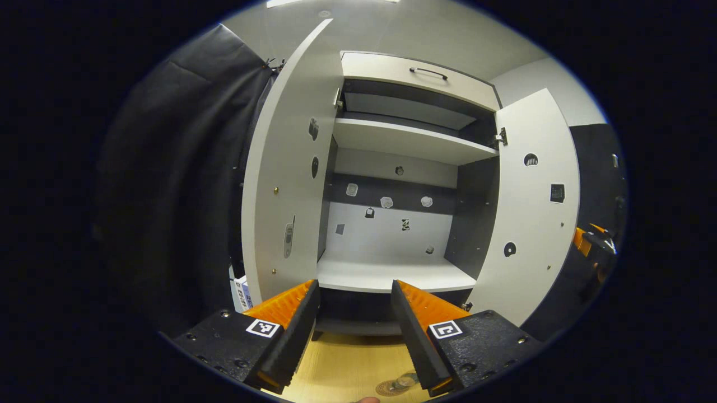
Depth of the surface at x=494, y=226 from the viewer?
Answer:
36.3 centimeters
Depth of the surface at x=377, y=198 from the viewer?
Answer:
63.5 centimeters
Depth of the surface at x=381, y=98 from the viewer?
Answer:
46.3 centimeters
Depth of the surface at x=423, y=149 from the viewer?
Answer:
50.9 centimeters
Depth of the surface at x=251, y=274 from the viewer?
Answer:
11.8 centimeters
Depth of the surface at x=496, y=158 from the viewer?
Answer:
39.0 centimeters
